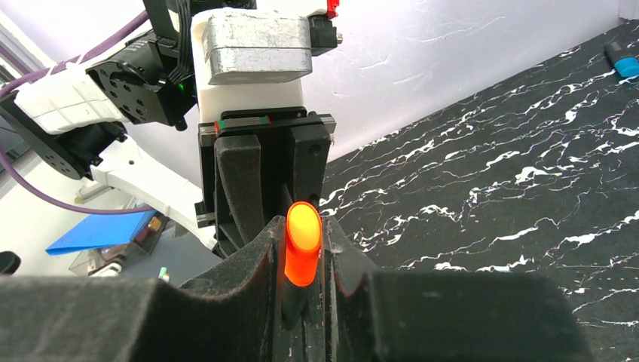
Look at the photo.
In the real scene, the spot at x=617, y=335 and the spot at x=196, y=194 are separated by 50 centimeters, point to point.
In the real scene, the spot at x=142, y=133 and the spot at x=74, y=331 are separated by 76 centimeters, point to point.
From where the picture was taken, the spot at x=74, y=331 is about 3 centimeters away.
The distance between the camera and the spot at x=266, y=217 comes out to 21 centimeters.
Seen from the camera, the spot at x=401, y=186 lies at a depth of 58 centimeters.
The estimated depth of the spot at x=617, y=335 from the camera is 31 centimeters.
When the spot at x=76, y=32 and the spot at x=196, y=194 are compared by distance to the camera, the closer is the spot at x=196, y=194.
